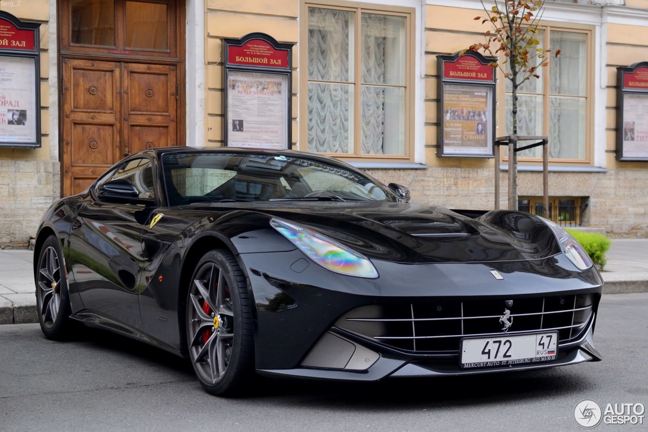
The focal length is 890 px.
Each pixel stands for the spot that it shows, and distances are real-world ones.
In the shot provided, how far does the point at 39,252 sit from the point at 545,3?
11.3m

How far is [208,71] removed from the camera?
1264cm

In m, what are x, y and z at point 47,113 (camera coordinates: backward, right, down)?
(-11.83, -3.68, -1.37)

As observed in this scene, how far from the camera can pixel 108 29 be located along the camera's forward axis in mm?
12562

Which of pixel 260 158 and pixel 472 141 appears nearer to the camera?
pixel 260 158

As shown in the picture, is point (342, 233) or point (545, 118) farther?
point (545, 118)

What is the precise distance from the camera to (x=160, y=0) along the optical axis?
12.9m

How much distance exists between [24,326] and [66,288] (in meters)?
1.11

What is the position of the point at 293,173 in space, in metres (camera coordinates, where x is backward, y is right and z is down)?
(-5.11, -0.17, -0.24)

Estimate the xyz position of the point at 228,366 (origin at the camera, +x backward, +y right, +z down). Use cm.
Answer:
(-388, -42, 66)

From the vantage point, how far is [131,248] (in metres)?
4.80

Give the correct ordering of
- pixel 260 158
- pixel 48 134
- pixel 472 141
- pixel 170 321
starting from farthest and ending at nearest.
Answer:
pixel 472 141 > pixel 48 134 > pixel 260 158 > pixel 170 321

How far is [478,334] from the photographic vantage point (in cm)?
372

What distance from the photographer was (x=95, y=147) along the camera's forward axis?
40.8ft

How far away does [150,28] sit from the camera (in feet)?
42.1

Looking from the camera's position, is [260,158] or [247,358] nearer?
[247,358]

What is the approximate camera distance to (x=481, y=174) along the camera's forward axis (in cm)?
1463

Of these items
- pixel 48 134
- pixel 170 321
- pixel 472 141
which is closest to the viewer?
pixel 170 321

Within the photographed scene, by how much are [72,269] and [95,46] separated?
7561mm

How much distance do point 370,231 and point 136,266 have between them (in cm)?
139

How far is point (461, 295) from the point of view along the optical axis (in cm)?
366

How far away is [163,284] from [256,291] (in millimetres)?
844

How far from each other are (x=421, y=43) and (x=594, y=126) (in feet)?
12.3
